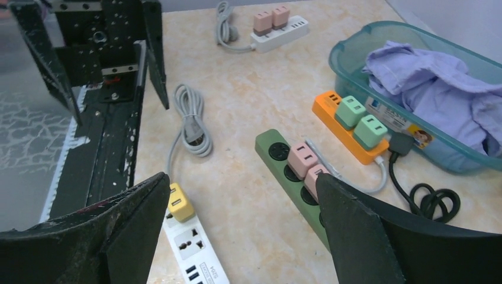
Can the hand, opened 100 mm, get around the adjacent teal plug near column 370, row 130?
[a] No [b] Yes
b
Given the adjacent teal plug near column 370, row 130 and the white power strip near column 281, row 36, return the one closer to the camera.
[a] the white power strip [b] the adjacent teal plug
b
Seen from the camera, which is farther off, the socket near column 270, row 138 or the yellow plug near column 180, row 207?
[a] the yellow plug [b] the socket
b
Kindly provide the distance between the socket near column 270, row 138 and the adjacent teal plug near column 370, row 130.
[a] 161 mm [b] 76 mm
a
